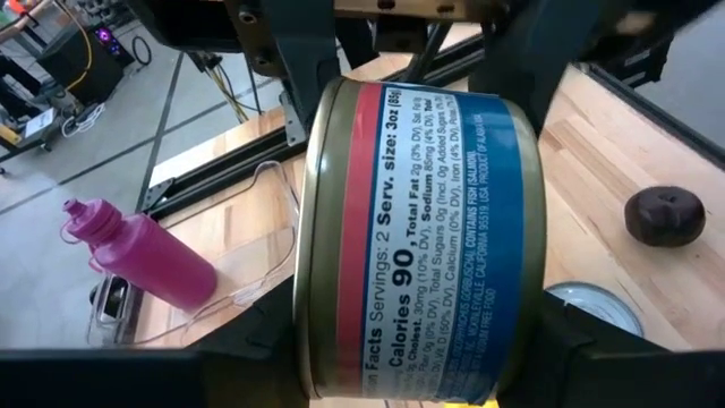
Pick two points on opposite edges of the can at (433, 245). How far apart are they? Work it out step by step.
Actual size ~ 4.4 cm
Edge pixels: (300, 235), (543, 254)
Apparent size = sqrt((543 - 300)**2 + (254 - 235)**2) = 244 px
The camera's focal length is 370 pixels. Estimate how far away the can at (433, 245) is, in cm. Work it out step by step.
Depth = focal length * actual size / apparent size = 370 * 4.4 / 244 = 6.7 cm
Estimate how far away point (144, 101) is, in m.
3.492
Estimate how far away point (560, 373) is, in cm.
6.1
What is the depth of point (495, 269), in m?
0.064
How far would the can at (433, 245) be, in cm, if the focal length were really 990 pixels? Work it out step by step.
Depth = focal length * actual size / apparent size = 990 * 4.4 / 244 = 17.9 cm
